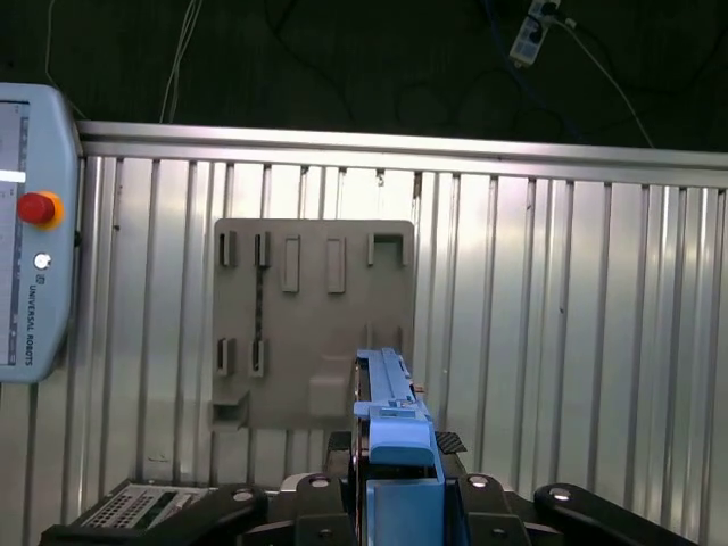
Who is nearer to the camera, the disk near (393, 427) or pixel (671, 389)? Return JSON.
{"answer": "disk near (393, 427)"}
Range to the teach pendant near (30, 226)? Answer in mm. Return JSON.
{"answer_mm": 437}
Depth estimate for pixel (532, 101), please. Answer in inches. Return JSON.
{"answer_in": 51.2}
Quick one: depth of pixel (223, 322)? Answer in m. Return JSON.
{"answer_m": 0.469}
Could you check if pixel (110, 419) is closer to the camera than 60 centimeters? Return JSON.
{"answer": true}
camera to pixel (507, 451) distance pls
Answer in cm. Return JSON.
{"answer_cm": 47.0}
